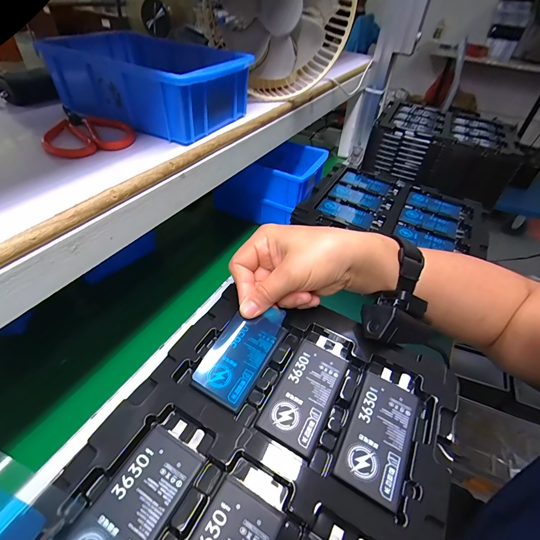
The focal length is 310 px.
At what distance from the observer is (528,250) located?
6.594 ft

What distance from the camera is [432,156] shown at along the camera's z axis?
2.049ft

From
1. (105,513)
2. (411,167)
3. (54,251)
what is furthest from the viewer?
(411,167)

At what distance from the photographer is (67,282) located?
247 mm

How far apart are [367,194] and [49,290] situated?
473mm

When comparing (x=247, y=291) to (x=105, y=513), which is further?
(x=247, y=291)

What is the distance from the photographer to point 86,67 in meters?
0.308

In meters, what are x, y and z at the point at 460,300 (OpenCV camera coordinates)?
(0.180, 0.028, 0.295)

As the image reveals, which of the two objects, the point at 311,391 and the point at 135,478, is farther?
the point at 311,391

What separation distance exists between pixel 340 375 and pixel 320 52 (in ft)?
1.479

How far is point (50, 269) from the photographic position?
9.02 inches

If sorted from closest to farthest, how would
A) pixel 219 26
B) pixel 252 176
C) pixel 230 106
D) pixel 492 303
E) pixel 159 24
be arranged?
1. pixel 492 303
2. pixel 230 106
3. pixel 219 26
4. pixel 252 176
5. pixel 159 24

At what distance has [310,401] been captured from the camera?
23.7cm

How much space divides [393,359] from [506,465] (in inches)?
28.91

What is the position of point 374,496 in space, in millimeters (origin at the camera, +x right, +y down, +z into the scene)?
(66, 144, 198)

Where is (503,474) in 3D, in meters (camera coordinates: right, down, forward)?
(0.545, 0.478, 0.725)

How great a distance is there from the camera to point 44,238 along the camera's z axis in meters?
0.215

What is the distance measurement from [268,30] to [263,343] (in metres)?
0.383

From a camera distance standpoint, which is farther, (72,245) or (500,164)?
(500,164)

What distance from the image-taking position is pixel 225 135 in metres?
0.352

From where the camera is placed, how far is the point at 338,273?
10.33 inches

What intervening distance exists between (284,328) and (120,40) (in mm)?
419

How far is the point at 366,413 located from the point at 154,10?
1430 mm
